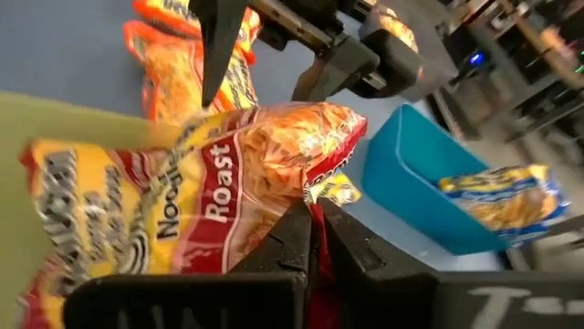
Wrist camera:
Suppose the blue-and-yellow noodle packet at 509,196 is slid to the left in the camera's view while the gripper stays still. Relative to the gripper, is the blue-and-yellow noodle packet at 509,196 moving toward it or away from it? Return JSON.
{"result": "toward it"}

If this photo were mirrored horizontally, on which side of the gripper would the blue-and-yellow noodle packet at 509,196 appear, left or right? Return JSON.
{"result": "left"}

